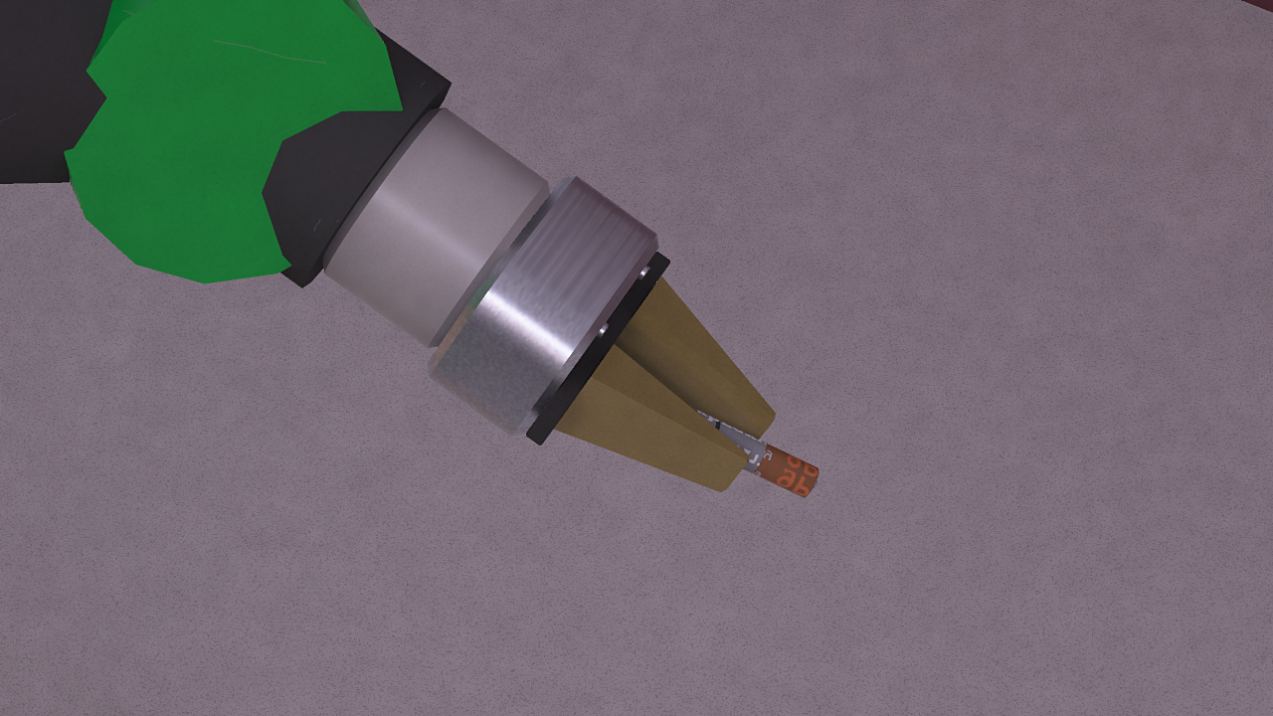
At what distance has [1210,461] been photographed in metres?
2.717

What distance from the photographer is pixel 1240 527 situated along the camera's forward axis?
2.640 meters

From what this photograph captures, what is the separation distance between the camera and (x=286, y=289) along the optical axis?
2.899 meters

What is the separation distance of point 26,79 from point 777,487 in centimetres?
165.7

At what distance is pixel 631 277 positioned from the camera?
3.661 ft

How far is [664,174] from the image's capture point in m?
3.093

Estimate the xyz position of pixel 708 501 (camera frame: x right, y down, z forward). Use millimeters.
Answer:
(53, 105, 2647)

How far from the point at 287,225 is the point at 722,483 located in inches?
6.15

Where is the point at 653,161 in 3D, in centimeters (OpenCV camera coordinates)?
(1.5, -16.9, 311.4)

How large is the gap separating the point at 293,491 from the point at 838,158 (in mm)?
702

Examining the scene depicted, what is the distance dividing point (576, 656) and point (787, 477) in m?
1.357

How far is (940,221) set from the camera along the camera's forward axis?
3.036 meters

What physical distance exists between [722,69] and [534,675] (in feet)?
3.162

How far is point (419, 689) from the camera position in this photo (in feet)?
7.982

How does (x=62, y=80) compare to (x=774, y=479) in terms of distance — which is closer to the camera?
(x=62, y=80)

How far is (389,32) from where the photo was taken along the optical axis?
10.894ft

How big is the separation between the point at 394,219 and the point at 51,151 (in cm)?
10.6

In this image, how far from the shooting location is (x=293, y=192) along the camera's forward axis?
109.2 centimetres

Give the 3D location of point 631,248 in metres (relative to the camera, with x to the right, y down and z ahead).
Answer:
(-0.002, -0.034, 1.123)

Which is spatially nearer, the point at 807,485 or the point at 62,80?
the point at 62,80
